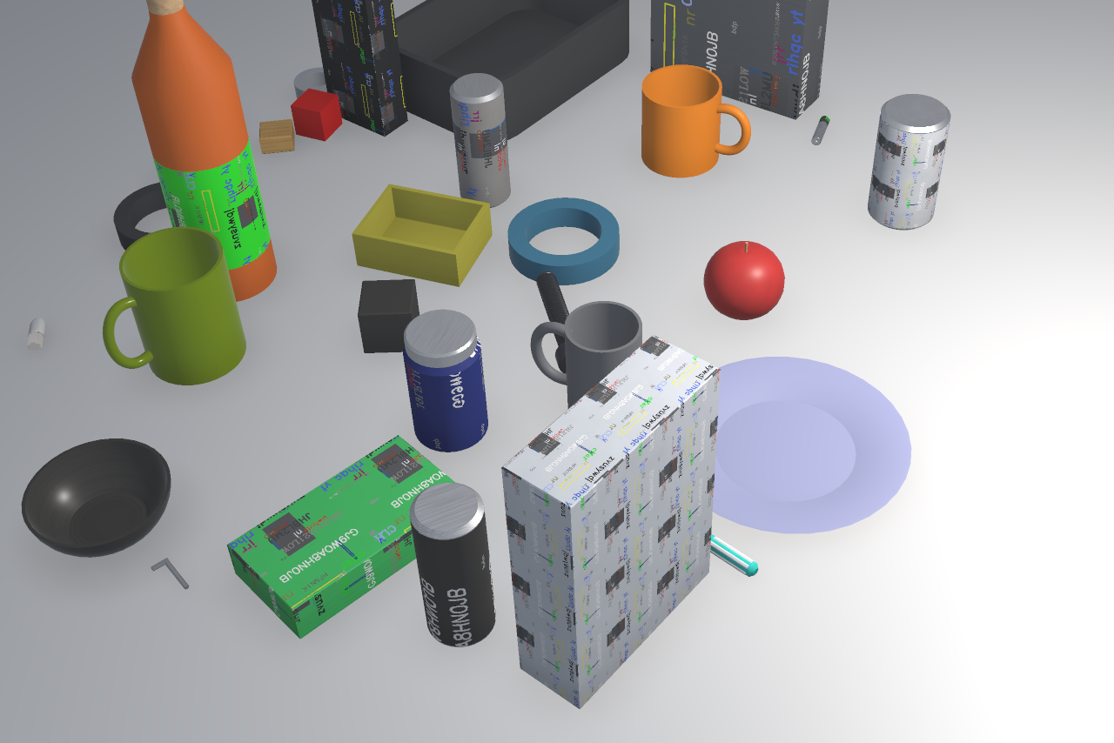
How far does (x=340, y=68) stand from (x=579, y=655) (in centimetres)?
81.8

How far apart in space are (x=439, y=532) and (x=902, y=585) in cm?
37.3

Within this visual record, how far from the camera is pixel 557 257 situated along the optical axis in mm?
1389

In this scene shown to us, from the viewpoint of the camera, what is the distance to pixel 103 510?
47.17 inches

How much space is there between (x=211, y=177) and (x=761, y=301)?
0.509m

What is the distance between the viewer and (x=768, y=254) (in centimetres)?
131.6

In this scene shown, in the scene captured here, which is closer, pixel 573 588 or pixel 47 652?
pixel 573 588

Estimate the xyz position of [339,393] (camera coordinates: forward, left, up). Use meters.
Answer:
(1.296, 0.196, -0.020)

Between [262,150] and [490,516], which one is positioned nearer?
[490,516]

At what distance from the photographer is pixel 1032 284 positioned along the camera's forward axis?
1.371 meters

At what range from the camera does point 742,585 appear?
3.677 ft

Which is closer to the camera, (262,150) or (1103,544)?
(1103,544)

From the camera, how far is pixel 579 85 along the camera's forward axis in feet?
5.378

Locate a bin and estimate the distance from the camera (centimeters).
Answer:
[505,47], 171.8 centimeters

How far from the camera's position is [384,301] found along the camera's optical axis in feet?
4.303

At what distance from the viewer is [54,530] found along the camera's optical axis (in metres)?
1.173

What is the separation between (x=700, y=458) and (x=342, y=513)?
0.993 feet

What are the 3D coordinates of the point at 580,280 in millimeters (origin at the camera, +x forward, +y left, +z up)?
(1394, -23, 88)
